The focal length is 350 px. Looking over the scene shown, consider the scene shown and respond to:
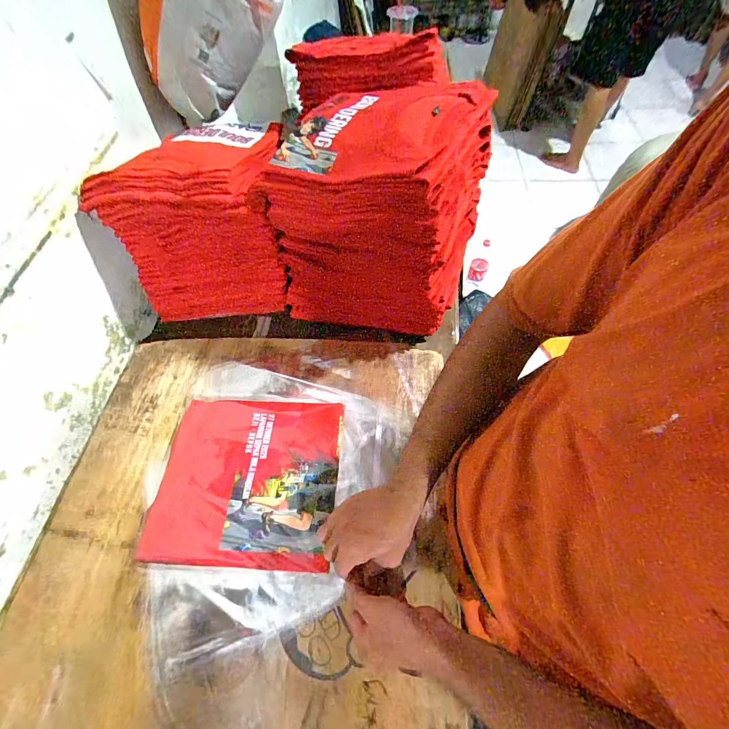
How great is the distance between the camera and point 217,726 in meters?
0.393

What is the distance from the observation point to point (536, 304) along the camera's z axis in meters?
0.326

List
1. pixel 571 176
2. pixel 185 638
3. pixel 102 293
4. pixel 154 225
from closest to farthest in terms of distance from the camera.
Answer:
1. pixel 185 638
2. pixel 154 225
3. pixel 102 293
4. pixel 571 176

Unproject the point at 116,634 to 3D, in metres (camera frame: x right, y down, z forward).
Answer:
(-0.314, 0.342, 0.444)

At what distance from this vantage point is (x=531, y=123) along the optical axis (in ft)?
7.445

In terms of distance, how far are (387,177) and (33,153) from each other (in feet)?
1.708

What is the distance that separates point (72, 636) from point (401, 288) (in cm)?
64.3

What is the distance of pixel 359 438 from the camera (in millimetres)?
560

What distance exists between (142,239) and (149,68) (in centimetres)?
37.7

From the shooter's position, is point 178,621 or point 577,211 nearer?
point 178,621

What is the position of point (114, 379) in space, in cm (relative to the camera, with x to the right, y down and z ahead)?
(-46.7, 2.7, 65.4)

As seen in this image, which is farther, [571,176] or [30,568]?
[571,176]

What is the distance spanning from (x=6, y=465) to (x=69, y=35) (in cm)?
64.7

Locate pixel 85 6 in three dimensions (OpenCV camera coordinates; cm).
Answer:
(-44.9, -57.5, 56.3)

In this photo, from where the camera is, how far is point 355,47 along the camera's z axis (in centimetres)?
62.0

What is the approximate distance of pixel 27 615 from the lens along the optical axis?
46.6 centimetres

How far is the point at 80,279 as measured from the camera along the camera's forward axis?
57.8 centimetres

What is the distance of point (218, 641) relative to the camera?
430mm

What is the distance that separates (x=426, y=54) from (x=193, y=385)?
0.697 m

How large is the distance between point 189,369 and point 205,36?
60.5 cm

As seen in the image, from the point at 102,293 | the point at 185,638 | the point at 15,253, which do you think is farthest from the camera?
the point at 102,293

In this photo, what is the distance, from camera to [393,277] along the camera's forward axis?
0.536 m

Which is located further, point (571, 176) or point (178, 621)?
point (571, 176)
